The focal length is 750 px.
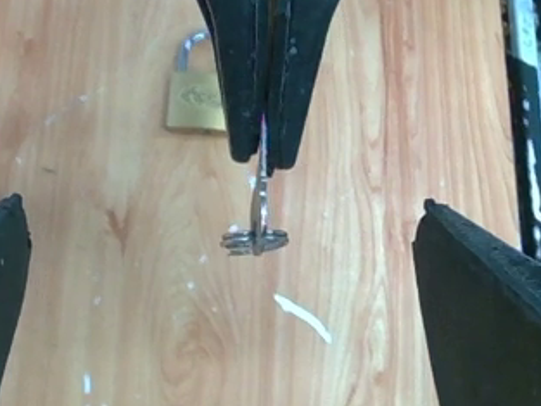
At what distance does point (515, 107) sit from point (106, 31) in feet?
0.75

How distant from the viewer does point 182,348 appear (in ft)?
1.18

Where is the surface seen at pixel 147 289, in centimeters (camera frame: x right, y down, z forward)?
(-6.0, 4.1, 36.6)

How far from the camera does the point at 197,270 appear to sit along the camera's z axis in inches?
14.57

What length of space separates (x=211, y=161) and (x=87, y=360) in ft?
0.37

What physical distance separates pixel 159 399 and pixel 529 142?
232 mm

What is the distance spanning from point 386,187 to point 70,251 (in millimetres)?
163

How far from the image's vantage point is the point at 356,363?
0.37 metres

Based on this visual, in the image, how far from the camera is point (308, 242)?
37.9 centimetres

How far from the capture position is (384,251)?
38.2cm

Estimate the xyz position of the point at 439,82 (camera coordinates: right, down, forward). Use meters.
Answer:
(0.092, -0.066, 0.407)

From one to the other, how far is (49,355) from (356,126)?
7.54 inches

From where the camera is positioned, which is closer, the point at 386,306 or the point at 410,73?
the point at 386,306

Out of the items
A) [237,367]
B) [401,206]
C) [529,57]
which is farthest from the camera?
[529,57]

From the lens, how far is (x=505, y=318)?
0.341ft

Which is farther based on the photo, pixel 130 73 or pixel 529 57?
pixel 529 57

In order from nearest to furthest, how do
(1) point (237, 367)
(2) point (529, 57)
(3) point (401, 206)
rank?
(1) point (237, 367)
(3) point (401, 206)
(2) point (529, 57)

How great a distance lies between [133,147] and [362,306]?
0.14 meters

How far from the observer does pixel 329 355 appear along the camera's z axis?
367 millimetres

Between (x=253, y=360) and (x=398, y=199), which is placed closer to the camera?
(x=253, y=360)

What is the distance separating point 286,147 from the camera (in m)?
0.15

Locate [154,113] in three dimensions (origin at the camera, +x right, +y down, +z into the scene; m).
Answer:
(-0.061, -0.047, 0.388)

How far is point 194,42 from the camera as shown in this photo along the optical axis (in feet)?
1.31
